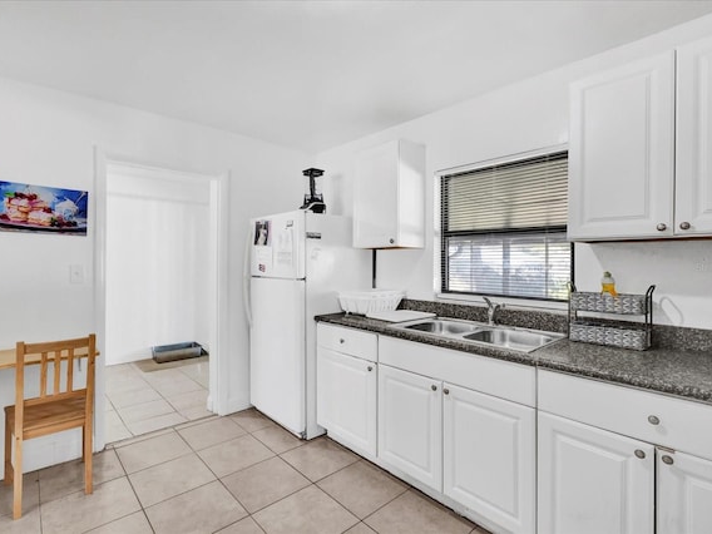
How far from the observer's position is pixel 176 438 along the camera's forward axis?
2891 millimetres

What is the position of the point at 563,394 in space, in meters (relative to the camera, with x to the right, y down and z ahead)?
(0.84, 0.52, 1.61)

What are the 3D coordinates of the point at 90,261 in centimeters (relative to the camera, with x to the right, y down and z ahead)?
(-186, -4, 264)

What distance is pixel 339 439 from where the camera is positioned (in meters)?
2.78

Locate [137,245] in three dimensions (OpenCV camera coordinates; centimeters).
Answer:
(-284, -28, 492)

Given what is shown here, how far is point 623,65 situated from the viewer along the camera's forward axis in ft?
5.82

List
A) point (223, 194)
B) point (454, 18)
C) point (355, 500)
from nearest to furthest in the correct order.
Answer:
point (454, 18)
point (355, 500)
point (223, 194)

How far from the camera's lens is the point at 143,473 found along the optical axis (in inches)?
94.9

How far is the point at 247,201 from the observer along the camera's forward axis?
11.4 ft

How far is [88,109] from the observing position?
2619mm

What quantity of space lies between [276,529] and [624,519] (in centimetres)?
151

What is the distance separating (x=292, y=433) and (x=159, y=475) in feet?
3.13

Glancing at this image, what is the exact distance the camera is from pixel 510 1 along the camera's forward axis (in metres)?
1.72

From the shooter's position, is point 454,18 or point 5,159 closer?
point 454,18

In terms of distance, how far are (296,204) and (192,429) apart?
219cm

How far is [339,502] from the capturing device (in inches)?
85.0

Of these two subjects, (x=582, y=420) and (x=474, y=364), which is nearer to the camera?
(x=582, y=420)

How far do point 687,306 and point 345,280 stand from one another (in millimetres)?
2087

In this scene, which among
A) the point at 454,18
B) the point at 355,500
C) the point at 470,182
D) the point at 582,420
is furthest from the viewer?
the point at 470,182

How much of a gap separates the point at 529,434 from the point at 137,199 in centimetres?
503

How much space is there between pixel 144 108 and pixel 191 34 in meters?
1.16

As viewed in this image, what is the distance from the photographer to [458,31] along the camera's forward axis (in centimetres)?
194

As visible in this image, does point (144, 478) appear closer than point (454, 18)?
No
